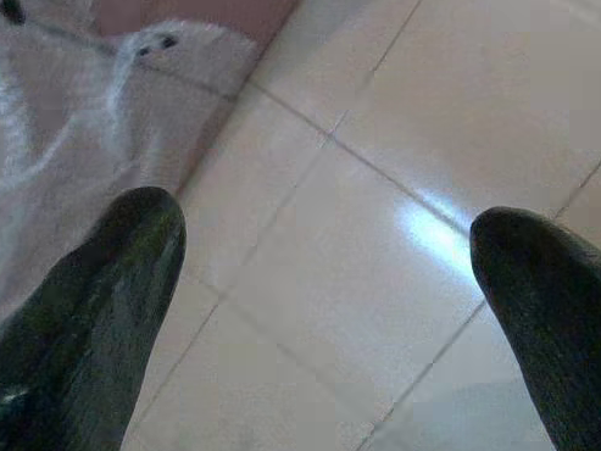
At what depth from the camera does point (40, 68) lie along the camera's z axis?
268 mm

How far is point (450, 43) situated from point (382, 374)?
439 mm

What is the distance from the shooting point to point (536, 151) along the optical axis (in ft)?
1.915

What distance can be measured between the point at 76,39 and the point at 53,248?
179mm

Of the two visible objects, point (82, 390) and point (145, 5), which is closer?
point (82, 390)

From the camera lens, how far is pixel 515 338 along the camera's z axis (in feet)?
0.291

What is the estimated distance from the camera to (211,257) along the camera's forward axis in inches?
29.17

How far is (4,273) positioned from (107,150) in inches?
4.54

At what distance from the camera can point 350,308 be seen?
2.245ft

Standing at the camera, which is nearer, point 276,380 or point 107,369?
point 107,369

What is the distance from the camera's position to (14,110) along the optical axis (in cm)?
26.6

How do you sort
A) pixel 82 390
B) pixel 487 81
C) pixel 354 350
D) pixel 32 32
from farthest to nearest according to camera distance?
pixel 354 350 → pixel 487 81 → pixel 32 32 → pixel 82 390

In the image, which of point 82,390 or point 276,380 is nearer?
point 82,390

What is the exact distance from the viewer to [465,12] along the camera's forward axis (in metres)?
0.590

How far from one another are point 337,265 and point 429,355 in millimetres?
168

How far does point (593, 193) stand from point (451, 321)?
0.228m

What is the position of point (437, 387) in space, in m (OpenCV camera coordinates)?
(0.178, 0.210, 0.654)

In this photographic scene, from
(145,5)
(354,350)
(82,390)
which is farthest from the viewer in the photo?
(354,350)

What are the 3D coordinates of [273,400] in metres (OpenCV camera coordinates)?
(-0.039, 0.255, 0.734)

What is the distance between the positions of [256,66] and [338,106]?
0.123 m

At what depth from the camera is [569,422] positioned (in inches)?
2.91

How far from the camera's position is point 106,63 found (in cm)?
32.0

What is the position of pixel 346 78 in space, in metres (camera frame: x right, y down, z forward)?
(0.061, -0.193, 0.646)
